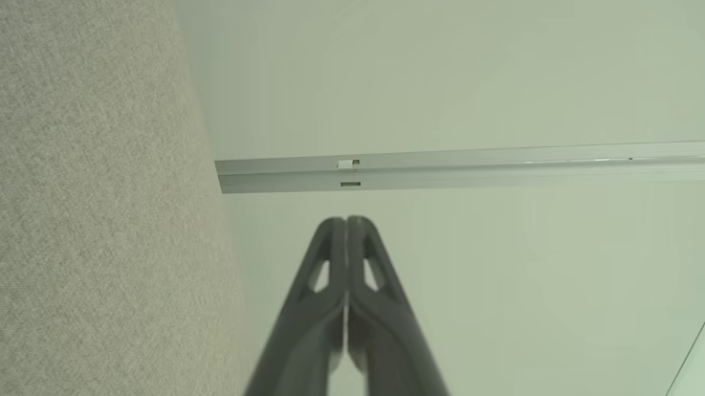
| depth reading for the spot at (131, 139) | 27.5cm |
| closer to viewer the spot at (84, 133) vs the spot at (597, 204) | the spot at (84, 133) |
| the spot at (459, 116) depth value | 72.1cm |
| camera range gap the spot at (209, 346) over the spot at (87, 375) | 16.4cm |
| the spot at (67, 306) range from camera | 21.1cm |
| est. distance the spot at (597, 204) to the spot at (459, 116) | 29.5cm |
